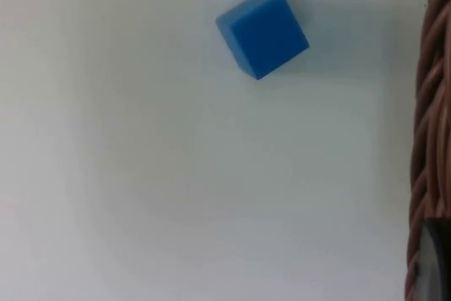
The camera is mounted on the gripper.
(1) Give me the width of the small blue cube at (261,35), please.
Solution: around 0.036 m
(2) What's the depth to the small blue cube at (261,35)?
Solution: around 0.237 m
